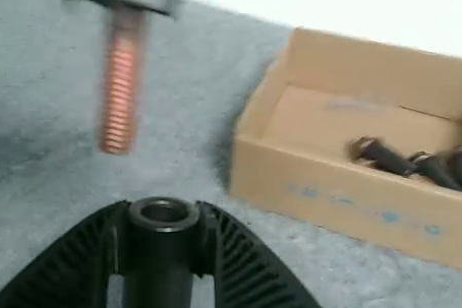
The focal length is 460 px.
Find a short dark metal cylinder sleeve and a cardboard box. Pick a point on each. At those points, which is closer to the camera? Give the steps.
Short dark metal cylinder sleeve: pixel (159, 244), depth: about 11.0 cm
Cardboard box: pixel (333, 90), depth: about 37.4 cm
Compare the depths: 11.0 < 37.4
Closer: short dark metal cylinder sleeve
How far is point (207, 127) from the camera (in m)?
0.339
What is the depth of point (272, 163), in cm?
25.2
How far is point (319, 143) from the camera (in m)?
0.325
